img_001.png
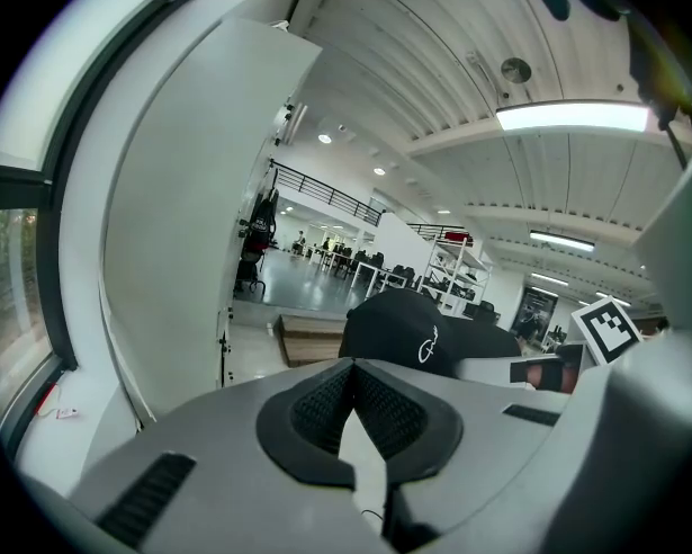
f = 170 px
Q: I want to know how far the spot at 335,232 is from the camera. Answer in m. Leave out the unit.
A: 8.11
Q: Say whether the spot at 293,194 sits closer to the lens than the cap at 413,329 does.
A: nope
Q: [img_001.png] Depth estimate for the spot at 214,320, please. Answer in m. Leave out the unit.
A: 0.48
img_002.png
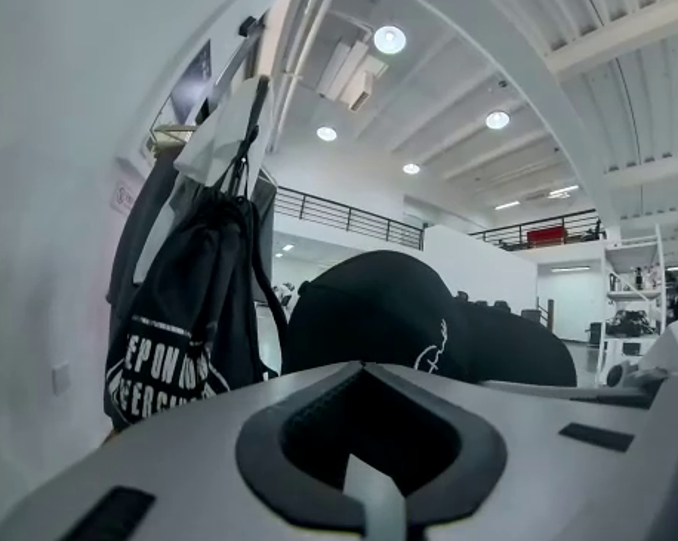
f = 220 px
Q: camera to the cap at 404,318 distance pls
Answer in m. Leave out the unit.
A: 0.14
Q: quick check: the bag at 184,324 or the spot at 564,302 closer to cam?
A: bag at 184,324
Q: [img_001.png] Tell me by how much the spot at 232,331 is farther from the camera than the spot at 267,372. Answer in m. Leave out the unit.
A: 0.33
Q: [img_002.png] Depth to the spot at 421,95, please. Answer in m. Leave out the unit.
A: 4.36
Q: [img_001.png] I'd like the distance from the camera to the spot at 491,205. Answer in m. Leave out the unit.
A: 2.52
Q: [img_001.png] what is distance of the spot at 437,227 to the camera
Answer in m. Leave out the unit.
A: 8.04
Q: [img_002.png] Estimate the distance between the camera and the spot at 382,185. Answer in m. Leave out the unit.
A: 6.94
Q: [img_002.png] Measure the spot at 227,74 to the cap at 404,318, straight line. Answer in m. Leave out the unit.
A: 3.18
